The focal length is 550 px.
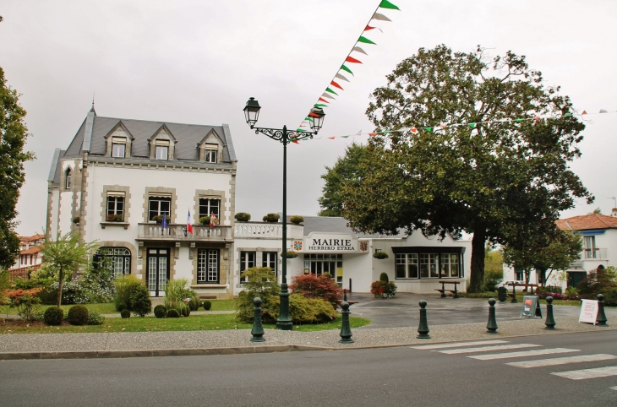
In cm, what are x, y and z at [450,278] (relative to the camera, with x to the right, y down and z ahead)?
(987, 519, 3797)

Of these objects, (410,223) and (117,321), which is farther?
(410,223)

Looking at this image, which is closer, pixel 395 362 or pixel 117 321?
pixel 395 362

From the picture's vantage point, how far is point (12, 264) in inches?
712

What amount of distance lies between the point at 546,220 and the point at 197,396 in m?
27.2

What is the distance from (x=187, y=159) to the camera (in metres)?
31.8

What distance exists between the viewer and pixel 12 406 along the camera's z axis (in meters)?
6.48

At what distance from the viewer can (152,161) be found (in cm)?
3061

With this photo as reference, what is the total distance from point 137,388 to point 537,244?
26769mm

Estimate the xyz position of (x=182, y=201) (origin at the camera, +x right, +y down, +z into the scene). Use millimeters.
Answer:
(-7141, -119, 30953)

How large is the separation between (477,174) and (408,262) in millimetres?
10989

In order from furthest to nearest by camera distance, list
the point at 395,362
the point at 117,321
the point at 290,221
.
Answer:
the point at 290,221 > the point at 117,321 > the point at 395,362

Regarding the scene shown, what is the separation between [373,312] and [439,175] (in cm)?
901

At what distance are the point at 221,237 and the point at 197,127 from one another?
7847mm

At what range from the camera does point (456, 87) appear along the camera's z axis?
31109 mm

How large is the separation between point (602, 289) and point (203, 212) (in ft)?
68.9

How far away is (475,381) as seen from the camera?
8.20 m

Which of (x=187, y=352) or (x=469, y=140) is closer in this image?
(x=187, y=352)

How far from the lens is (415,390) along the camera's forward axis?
298 inches

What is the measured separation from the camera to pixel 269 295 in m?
16.5

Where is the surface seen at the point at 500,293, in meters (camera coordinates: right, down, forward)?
(9.47, 4.43, 26.98)

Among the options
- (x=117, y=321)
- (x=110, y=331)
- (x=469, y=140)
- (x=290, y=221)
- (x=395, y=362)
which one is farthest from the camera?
(x=290, y=221)

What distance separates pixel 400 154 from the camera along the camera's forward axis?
2986 cm
